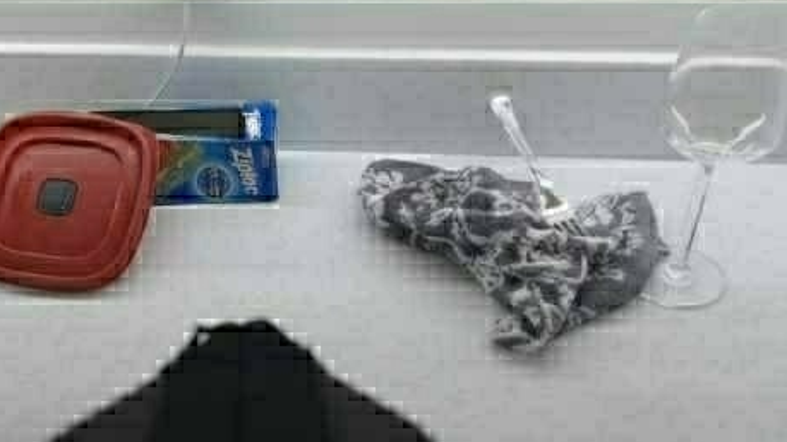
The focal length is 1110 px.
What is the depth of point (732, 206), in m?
0.819
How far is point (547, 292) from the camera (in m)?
0.708
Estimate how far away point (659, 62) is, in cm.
81.1
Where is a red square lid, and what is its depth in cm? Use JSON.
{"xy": [60, 194], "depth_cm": 80.7}
